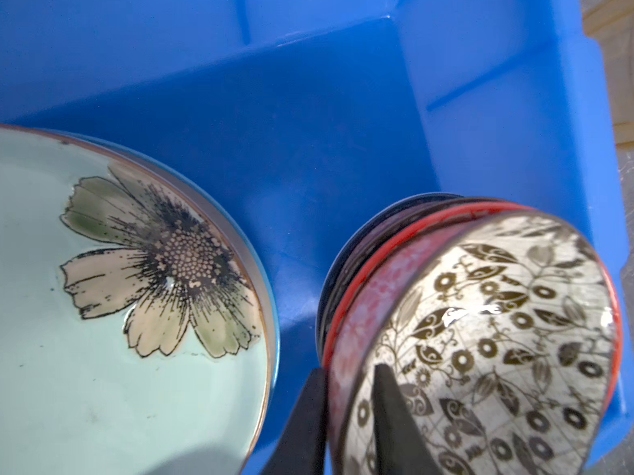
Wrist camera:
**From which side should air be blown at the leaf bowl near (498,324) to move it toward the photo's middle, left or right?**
right

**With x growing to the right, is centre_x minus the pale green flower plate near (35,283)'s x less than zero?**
no

